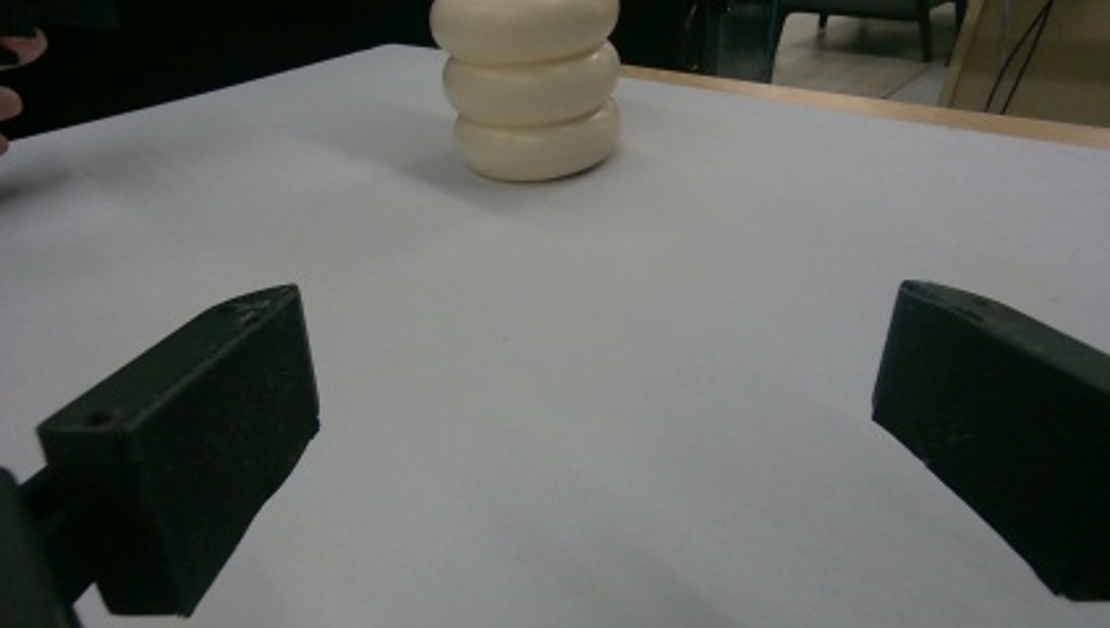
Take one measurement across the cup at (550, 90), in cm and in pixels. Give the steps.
Physical size ~ 9.3 cm
Opposite edges: (446, 90), (613, 90)
Size in pixels = 613 - 446 = 167 px
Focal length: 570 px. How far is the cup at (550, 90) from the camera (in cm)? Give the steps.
Distance from the camera = focal length * physical size / size in pixels = 570 * 9.3 / 167 = 31.7 cm
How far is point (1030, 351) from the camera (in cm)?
6.5
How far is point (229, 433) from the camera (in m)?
0.071
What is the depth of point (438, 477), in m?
0.170
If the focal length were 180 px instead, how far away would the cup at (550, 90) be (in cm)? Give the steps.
Distance from the camera = focal length * physical size / size in pixels = 180 * 9.3 / 167 = 10.0 cm
